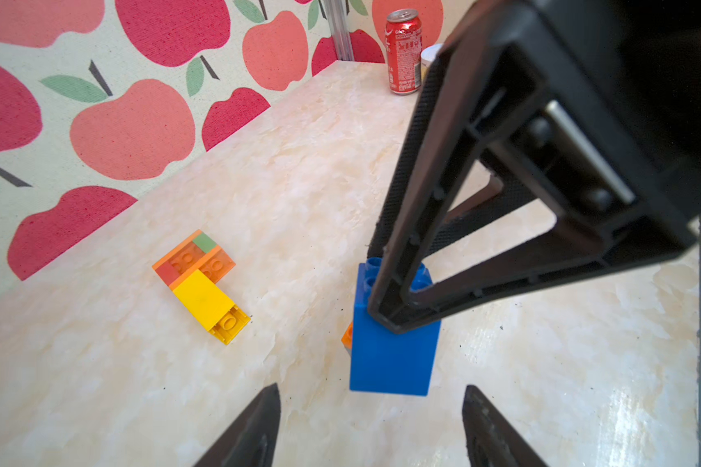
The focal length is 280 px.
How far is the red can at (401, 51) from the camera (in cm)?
48.8
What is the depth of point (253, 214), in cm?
39.9
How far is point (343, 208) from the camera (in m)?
0.37
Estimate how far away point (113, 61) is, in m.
0.43
